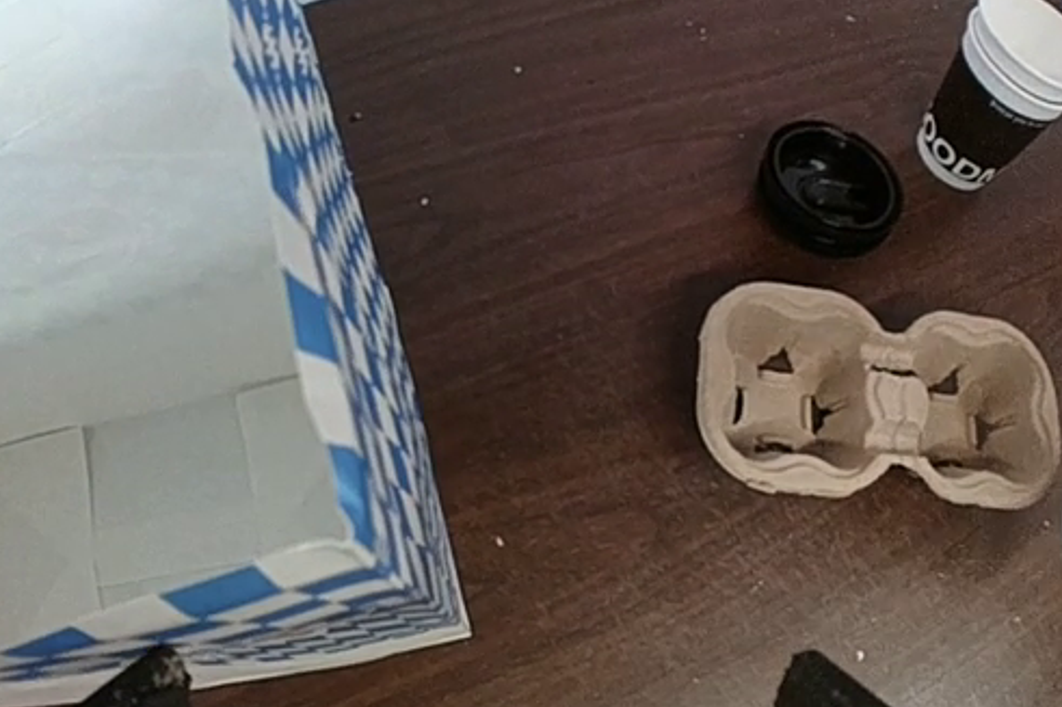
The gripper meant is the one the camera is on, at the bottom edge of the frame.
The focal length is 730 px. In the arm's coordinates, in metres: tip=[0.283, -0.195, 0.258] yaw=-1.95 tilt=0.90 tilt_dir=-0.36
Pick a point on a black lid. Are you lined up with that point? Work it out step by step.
Black lid: pixel (831, 189)
Spot straight below the gripper: (500, 680)
Offset right in the image ~ 0.204 m
Offset up in the image ~ 0.260 m
Image right, in the arm's axes = (cos(yaw), sin(yaw)) = (cos(-1.95), sin(-1.95)) = (-0.370, -0.929)
Image up, in the arm's axes = (-sin(yaw), cos(yaw)) = (0.929, -0.370)
Move = offset right * image right + offset up * image up = 0.204 * (-0.370, -0.929) + 0.260 * (0.929, -0.370) = (0.166, -0.286) m
Goal = tip + move = (0.283, -0.195) + (0.166, -0.286) = (0.449, -0.481) m
Distance to move = sqrt(0.166**2 + (-0.286)**2) = 0.331 m
Lined up (within 0.02 m)? 0.331 >= 0.02, so no
